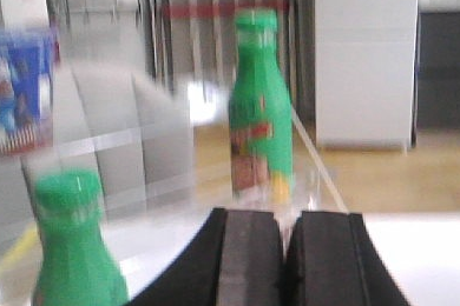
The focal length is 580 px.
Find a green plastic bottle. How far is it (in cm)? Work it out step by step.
Position in the image: (258, 100)
Endpoints: (256, 9), (262, 187)
Apparent size = sqrt((262 - 256)**2 + (187 - 9)**2) = 178 px
Physical size ~ 17.5 cm
Distance from the camera = focal length * physical size / apparent size = 580 * 17.5 / 178 = 57.0 cm
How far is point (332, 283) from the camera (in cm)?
8.9
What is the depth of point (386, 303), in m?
0.09
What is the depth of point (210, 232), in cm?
10.5
